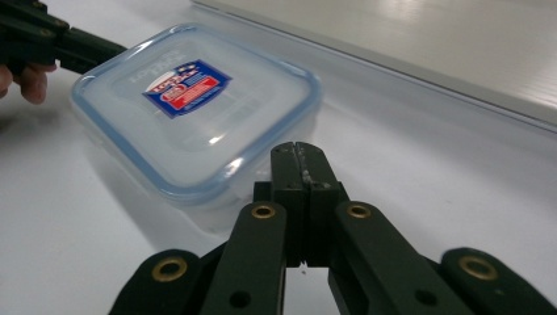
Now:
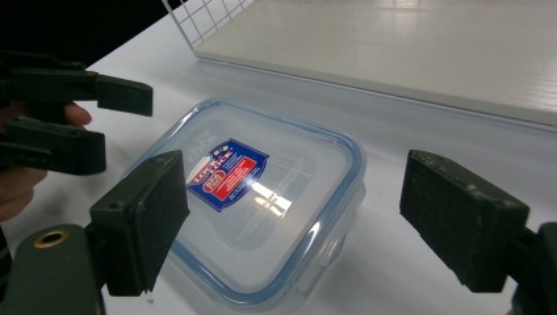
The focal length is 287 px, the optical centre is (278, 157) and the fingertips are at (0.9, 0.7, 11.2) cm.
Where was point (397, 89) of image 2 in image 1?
[394, 63]
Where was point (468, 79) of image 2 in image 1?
[468, 64]
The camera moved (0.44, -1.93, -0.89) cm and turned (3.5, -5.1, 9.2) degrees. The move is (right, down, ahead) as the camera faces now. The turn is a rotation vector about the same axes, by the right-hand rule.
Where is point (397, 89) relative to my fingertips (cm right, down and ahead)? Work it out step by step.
Same point in image 1: (394, 63)
Lens distortion: small
With the camera's turn undone = (394, 63) rotated by (-3.5, 5.1, -9.2) degrees = (406, 59)
Parallax in y = 59 - 89 = -30 px
Pixels from centre = 59 - 157 = -98 px
Depth = (focal length * move down - pixels from centre * move ahead) / parallax = (287 * (-1.93) - (-98) * (-0.89)) / (-30) = (-553.91 - 87.22) / (-30) = -641.13 / (-30) = 21.4 cm
Right of the camera = (x - centre x) * depth / focal length = (397 - 278) * 21.4 / 287 = 8.9 cm
Down from the camera = (y - centre y) * depth / focal length = (89 - 157) * 21.4 / 287 = -5.1 cm
Offset = (right, down, depth) - fingertips = (8.9, -5.1, 21.4) - (0.9, 0.7, 11.2) = (8.0, -5.8, 10.2) cm
Between the fingers? no
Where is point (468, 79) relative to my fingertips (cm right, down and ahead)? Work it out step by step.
Same point in image 1: (468, 64)
Lens distortion: small
With the camera's turn undone = (468, 64) rotated by (-3.5, 5.1, -9.2) degrees = (485, 46)
Parallax in y = 46 - 79 = -33 px
Pixels from centre = 46 - 157 = -111 px
Depth = (focal length * move down - pixels from centre * move ahead) / parallax = (287 * (-1.93) - (-111) * (-0.89)) / (-33) = (-553.91 - 98.79) / (-33) = -652.7 / (-33) = 19.8 cm
Right of the camera: about 13.3 cm
Down from the camera: about -5.4 cm
Offset = (right, down, depth) - fingertips = (13.3, -5.4, 19.8) - (0.9, 0.7, 11.2) = (12.4, -6.1, 8.6) cm
Between the fingers? no
